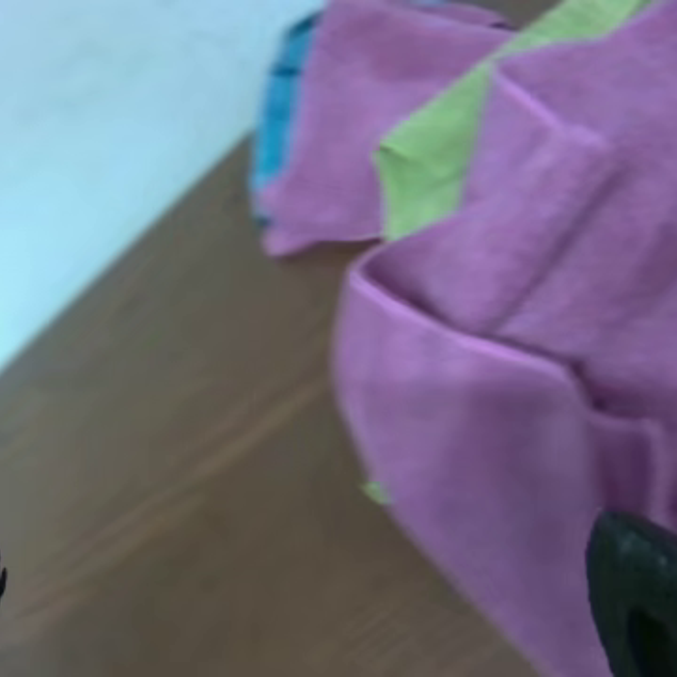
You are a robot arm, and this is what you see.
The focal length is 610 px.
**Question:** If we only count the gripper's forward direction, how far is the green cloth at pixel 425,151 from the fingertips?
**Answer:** 25.3cm

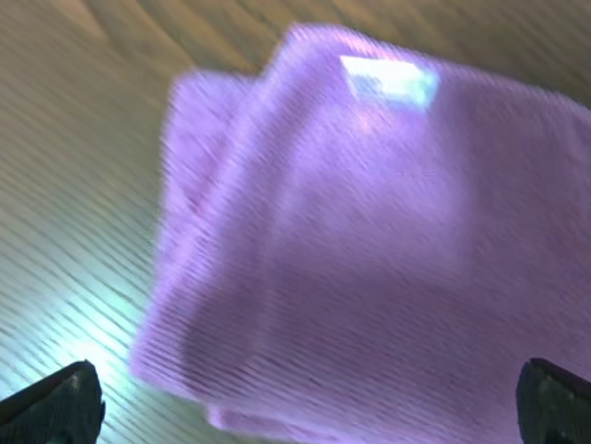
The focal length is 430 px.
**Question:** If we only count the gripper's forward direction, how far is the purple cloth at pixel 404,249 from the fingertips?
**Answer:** 6.8cm

